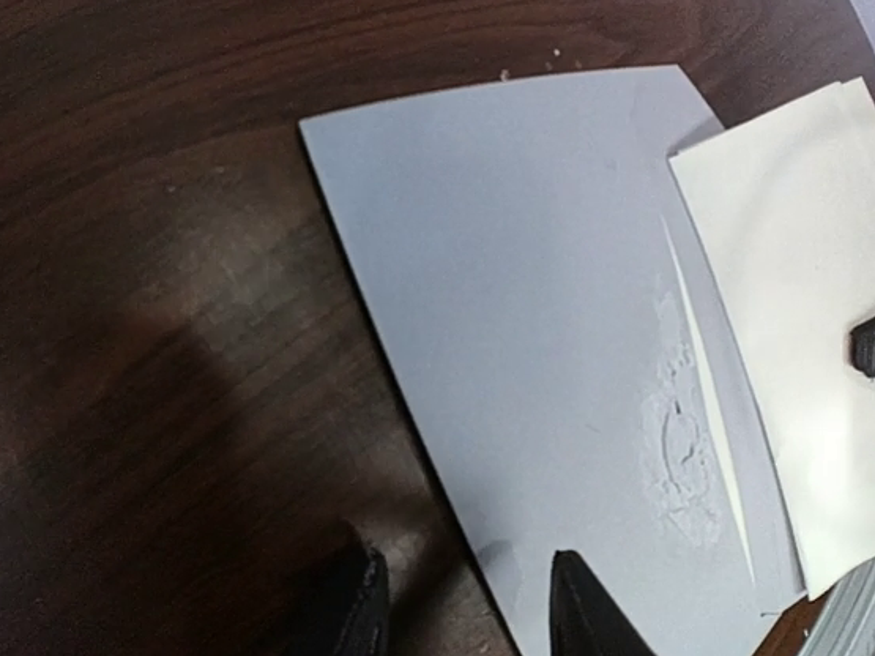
Which half of a non-mirrored copy of this photo contains the letter located at 803,347, left or right?
right
If I exchange the positions of the letter located at 803,347 and the envelope located at 544,363, which way does the letter located at 803,347 travel in this photo, left or right?
left
